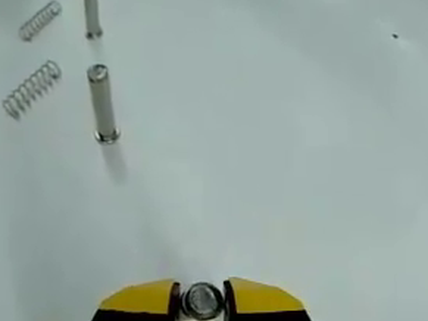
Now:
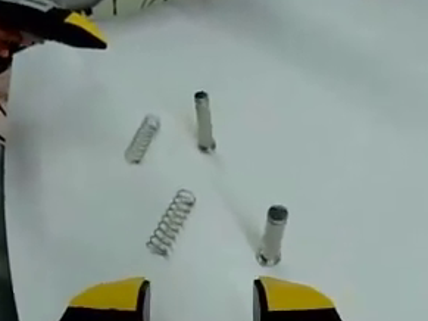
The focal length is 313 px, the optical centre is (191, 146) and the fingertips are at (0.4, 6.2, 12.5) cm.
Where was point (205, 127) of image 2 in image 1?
[91, 12]
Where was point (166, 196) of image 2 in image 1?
[36, 64]
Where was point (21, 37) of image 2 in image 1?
out of view
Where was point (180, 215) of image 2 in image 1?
[42, 84]
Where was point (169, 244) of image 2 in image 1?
[23, 108]
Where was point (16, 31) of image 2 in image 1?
out of view
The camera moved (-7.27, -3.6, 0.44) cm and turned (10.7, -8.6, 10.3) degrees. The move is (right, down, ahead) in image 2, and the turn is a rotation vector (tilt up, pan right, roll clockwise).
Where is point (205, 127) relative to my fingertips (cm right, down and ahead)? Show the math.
Same point in image 1: (91, 12)
Lens distortion: too large to triangulate
Depth ≈ 26.2 cm
Right of the camera = (x - centre x) · depth / focal length = (205 - 191) · 26.2 / 313 = 1.2 cm
Down from the camera = (y - centre y) · depth / focal length = (127 - 146) · 26.2 / 313 = -1.6 cm
From the fingertips = (right, down, depth) - fingertips = (1.2, -1.6, 26.2) - (0.4, 6.2, 12.5) = (0.8, -7.8, 13.7) cm
Between the fingers? no
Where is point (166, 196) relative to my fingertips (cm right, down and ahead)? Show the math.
Same point in image 1: (36, 64)
Lens distortion: too large to triangulate
Depth ≈ 24.8 cm
Right of the camera = (x - centre x) · depth / focal length = (166 - 191) · 24.8 / 313 = -2.0 cm
Down from the camera = (y - centre y) · depth / focal length = (196 - 146) · 24.8 / 313 = 4.0 cm
From the fingertips = (right, down, depth) - fingertips = (-2.0, 4.0, 24.8) - (0.4, 6.2, 12.5) = (-2.4, -2.2, 12.3) cm
Between the fingers? no
